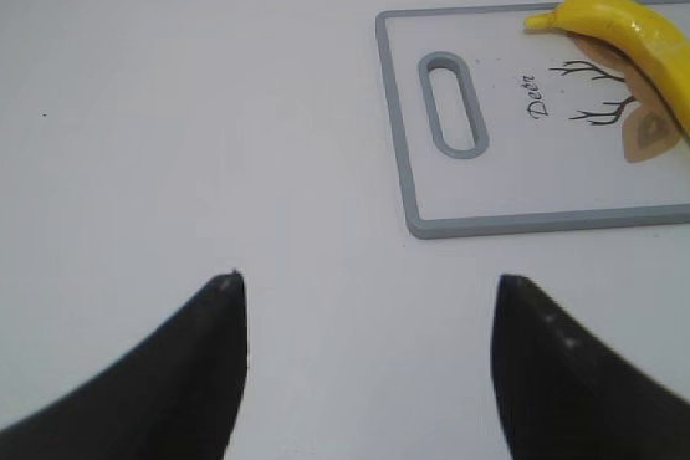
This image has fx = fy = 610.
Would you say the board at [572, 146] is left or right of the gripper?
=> Right, judging by the image.
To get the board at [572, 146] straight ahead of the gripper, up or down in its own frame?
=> Go down.
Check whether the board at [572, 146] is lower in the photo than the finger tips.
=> No.
